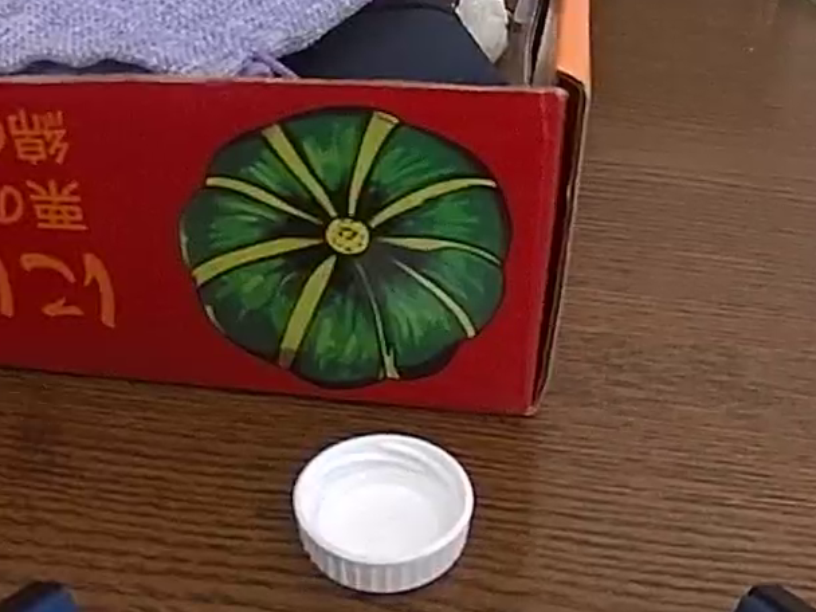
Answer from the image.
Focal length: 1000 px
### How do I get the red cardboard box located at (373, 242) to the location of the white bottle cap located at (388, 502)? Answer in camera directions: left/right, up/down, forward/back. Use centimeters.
0.3 cm to the right; 4.6 cm down; 0.5 cm back.

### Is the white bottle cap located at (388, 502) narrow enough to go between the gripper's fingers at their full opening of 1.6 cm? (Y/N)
N.

